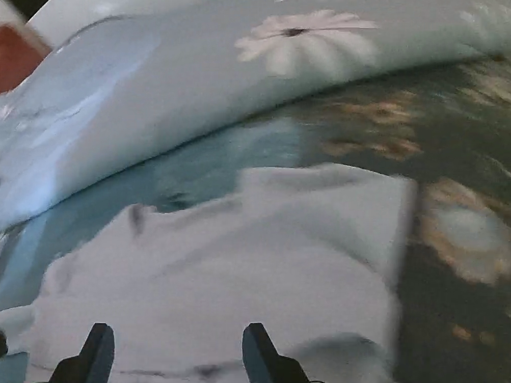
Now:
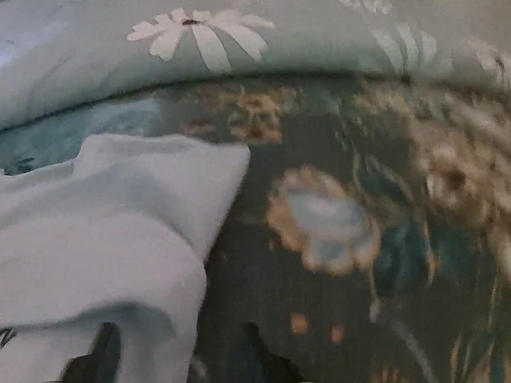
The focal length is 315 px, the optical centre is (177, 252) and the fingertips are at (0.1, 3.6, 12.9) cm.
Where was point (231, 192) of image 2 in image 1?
[404, 220]
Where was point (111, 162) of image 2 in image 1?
[283, 196]
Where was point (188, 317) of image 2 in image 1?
[388, 343]
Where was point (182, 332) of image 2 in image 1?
[384, 357]
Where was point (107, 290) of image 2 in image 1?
[312, 324]
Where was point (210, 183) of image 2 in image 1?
[384, 213]
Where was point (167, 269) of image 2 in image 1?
[364, 300]
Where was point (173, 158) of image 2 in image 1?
[344, 190]
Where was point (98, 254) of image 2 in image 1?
[290, 287]
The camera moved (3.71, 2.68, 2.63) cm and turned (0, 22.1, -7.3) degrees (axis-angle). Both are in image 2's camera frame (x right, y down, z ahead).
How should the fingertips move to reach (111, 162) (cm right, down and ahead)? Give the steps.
Same point in image 1: (283, 196)
Lens distortion: too large to triangulate
Estimated depth ≈ 21.9 cm
Right of the camera ≈ -4.7 cm
Down from the camera ≈ -6.5 cm
Offset = (right, down, depth) - fingertips = (-4.7, -6.5, 21.9) - (0.1, 3.6, 12.9) = (-4.8, -10.1, 9.0) cm
Would closing now pinch that exact spot? no
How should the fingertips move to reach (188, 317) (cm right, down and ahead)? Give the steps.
Same point in image 1: (388, 343)
Lens distortion: too large to triangulate
Estimated depth ≈ 14.2 cm
Right of the camera = (x - centre x) · depth / focal length = (188 - 177) · 14.2 / 315 = 0.5 cm
Down from the camera = (y - centre y) · depth / focal length = (317 - 252) · 14.2 / 315 = 2.9 cm
Offset = (right, down, depth) - fingertips = (0.5, 2.9, 14.2) - (0.1, 3.6, 12.9) = (0.4, -0.7, 1.3) cm
Would closing now pinch that exact spot? maybe
